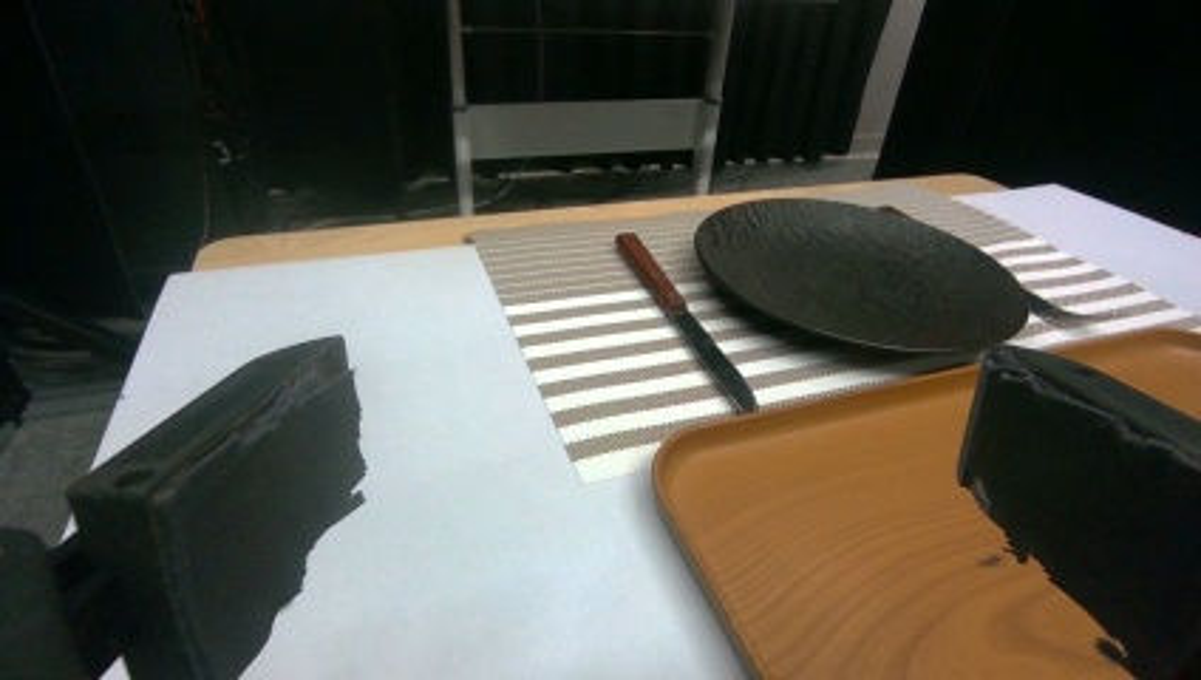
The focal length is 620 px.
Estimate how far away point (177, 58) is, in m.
1.17
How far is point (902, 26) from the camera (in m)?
2.54
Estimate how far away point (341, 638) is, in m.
0.20
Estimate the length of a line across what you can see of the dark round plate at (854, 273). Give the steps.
Physical size ≈ 20.3 cm
Opposite edges: (694, 239), (1026, 312)
Size in the image = √((1026 − 694)² + (312 − 239)²) = 340 px
